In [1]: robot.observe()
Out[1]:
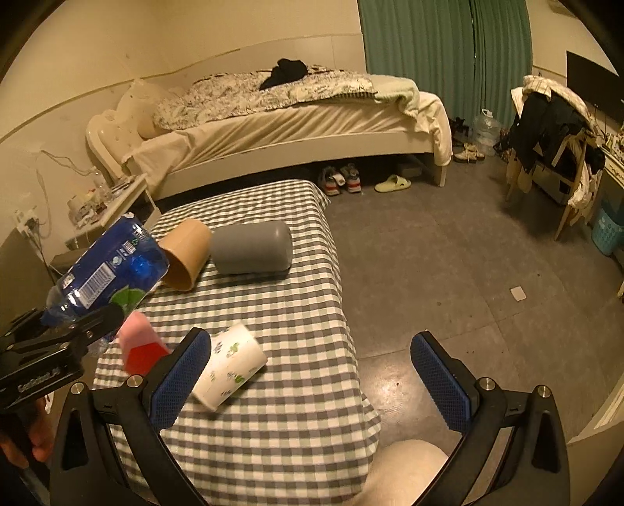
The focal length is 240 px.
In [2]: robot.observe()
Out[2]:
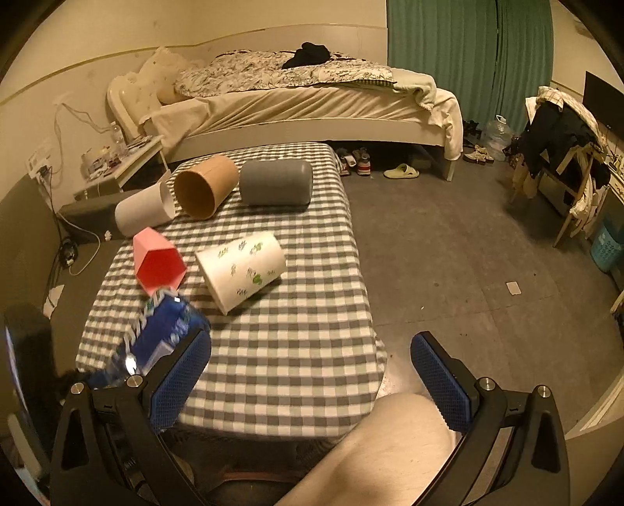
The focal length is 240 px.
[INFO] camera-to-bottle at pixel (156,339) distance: 6.3 in
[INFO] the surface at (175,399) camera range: 2.7 in
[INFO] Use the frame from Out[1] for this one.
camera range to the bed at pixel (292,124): 42.7 in
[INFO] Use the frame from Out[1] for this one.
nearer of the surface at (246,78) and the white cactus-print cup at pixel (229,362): The white cactus-print cup at pixel (229,362)
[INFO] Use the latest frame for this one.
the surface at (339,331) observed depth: 9.0 in
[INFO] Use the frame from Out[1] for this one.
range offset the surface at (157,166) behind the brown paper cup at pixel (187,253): 31.5 in
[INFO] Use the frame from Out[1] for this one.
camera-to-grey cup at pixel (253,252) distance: 11.8 in
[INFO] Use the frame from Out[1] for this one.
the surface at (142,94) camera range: 48.1 in
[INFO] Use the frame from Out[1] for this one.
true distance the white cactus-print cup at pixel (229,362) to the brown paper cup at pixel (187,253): 7.0 in
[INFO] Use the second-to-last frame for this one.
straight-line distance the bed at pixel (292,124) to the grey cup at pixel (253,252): 41.0 in
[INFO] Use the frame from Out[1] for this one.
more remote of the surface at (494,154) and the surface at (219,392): The surface at (494,154)
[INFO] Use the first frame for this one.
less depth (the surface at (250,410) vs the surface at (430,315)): The surface at (250,410)
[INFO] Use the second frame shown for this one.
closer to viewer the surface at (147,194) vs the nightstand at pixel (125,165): The surface at (147,194)
